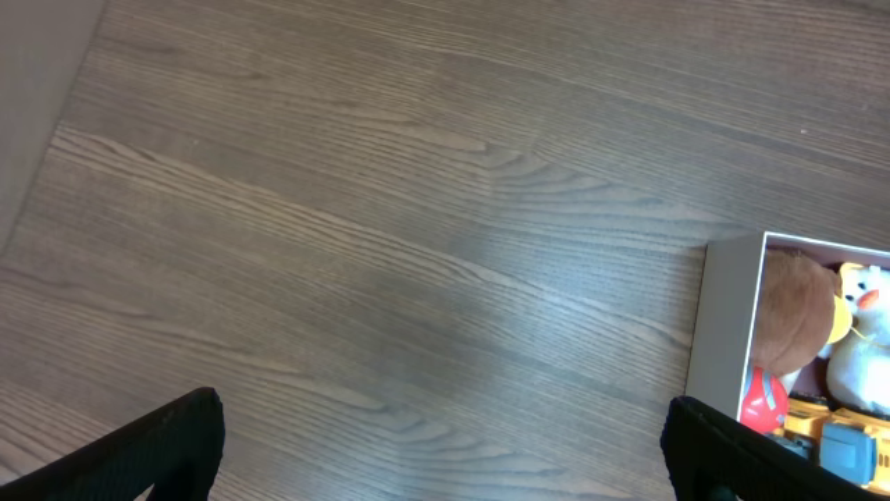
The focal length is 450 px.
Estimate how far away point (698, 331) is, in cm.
42.9
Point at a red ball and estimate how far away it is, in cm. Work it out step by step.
Pixel: (765, 402)
Opposite edges: (743, 398), (787, 403)
Size in the image = sqrt((787 - 743)^2 + (403 - 398)^2) = 44 px
True size: about 3.7 cm
Distance = focal length * true size / size in the image = 450 * 3.7 / 44 = 37.8 cm
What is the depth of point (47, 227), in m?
0.49
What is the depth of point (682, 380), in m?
0.43
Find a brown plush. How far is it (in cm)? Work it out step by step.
Pixel: (798, 284)
Opposite edges: (783, 375), (805, 256)
Size in the image = sqrt((805 - 783)^2 + (375 - 256)^2) = 121 px
True size: about 9.9 cm
Distance = focal length * true size / size in the image = 450 * 9.9 / 121 = 36.8 cm
